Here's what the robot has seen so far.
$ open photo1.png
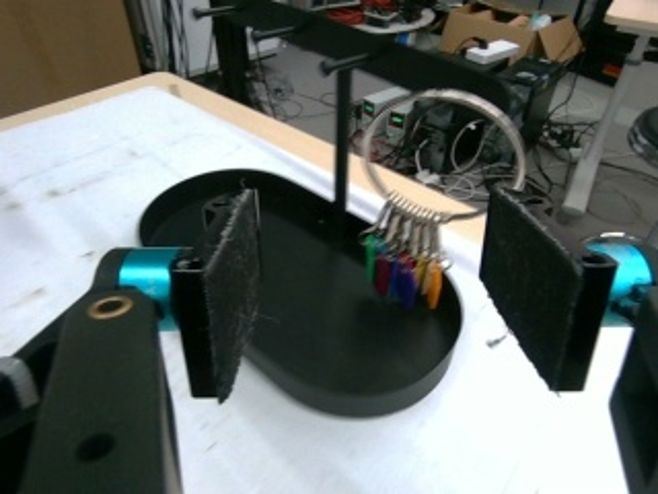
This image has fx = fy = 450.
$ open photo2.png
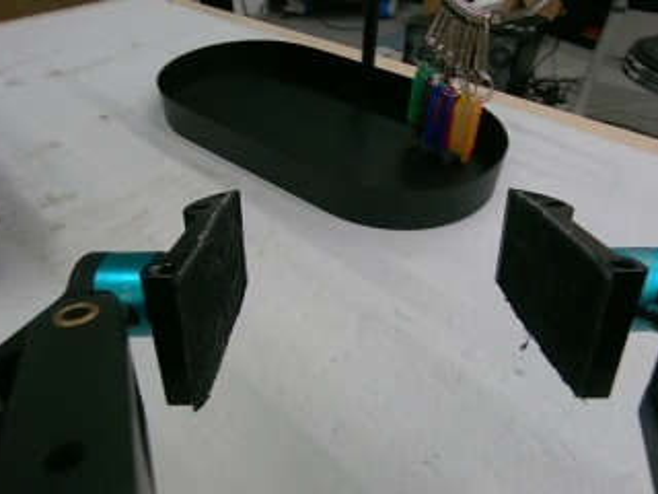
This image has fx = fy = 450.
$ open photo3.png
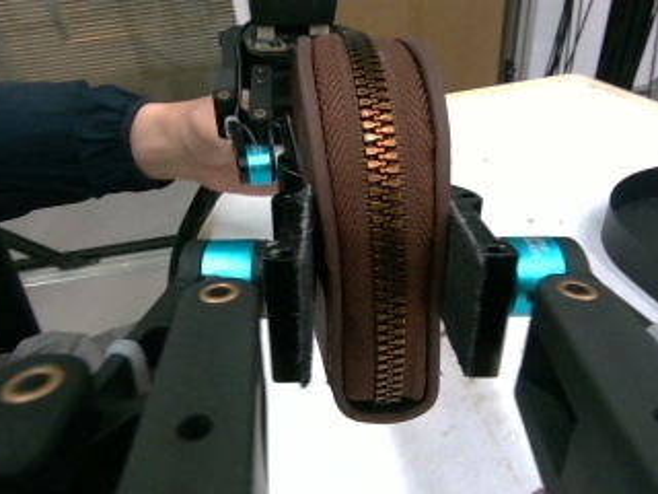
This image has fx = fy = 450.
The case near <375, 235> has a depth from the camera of 95 mm.
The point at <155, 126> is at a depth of 327 mm.
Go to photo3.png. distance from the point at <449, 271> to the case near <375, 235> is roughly 19 mm
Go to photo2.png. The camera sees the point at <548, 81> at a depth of 1899 mm.
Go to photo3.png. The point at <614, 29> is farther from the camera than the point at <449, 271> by 1116 mm.
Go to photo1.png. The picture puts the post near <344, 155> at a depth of 348 mm.
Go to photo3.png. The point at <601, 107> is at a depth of 528 mm.
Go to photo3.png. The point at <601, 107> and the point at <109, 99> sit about 531 mm from each other.
